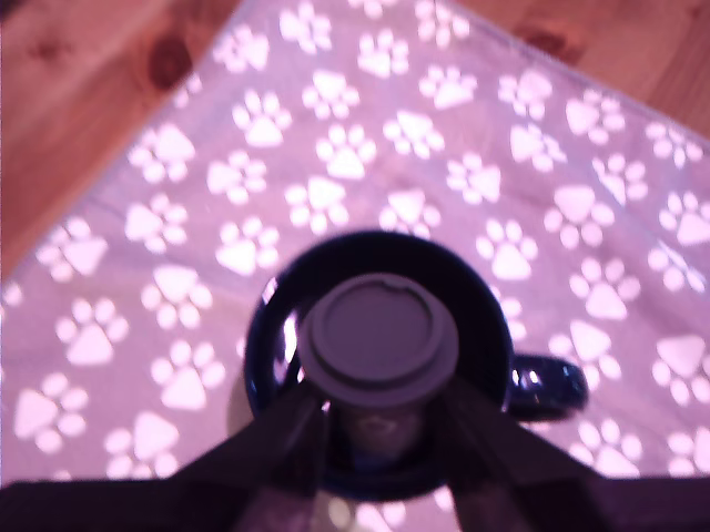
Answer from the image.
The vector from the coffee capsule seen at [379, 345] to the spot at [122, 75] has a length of 0.28 m.
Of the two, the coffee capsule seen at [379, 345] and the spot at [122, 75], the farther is the spot at [122, 75].
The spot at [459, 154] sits 0.29 m from the camera.
